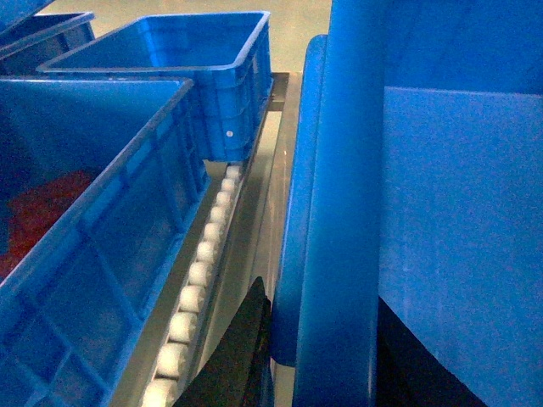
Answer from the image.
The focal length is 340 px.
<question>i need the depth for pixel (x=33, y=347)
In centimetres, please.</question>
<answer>21.6 centimeters.</answer>
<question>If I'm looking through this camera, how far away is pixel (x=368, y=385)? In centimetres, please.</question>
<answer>6.6 centimeters.</answer>
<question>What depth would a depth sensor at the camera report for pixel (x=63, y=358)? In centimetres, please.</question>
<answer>24.1 centimeters.</answer>
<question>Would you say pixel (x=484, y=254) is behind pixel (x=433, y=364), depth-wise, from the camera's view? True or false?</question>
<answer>True.</answer>
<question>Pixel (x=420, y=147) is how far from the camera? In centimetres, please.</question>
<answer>27.1 centimeters.</answer>
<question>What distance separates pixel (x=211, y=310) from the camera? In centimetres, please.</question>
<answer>39.6 centimeters.</answer>
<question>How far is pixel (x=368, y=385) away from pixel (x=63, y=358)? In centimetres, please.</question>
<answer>25.6 centimeters.</answer>
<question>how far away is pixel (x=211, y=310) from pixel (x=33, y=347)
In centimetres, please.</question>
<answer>19.9 centimeters.</answer>
